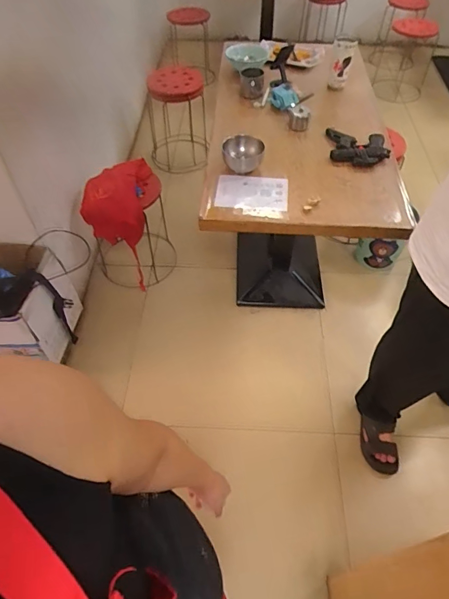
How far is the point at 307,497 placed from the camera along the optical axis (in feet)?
4.504

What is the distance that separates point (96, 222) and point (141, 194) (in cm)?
20.5

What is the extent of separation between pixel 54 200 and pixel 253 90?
0.958 meters

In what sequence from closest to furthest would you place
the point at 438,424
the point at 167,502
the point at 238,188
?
the point at 167,502, the point at 238,188, the point at 438,424

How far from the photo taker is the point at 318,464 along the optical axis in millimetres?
1430

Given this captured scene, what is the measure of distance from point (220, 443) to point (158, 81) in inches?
66.79

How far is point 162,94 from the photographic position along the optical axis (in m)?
2.102

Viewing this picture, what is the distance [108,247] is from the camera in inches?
75.00

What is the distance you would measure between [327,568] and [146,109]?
7.183 feet

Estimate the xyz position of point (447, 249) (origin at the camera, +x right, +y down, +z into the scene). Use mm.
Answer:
(424, -95, 794)

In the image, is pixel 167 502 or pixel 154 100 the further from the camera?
pixel 154 100

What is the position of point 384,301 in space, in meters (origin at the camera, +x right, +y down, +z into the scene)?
(0.697, 0.010, 1.816)

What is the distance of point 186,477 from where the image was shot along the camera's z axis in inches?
22.56

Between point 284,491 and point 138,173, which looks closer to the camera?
point 284,491

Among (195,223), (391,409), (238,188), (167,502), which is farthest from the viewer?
(195,223)

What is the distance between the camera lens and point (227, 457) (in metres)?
1.450

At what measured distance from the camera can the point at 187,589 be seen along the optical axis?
0.430 m

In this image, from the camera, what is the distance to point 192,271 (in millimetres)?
1964

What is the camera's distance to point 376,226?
112.4cm

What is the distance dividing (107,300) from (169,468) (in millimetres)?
1495

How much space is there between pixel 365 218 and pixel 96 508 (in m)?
1.010

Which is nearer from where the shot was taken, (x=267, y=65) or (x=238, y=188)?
(x=238, y=188)

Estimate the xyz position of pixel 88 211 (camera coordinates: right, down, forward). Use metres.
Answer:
(-0.521, -0.336, 1.599)
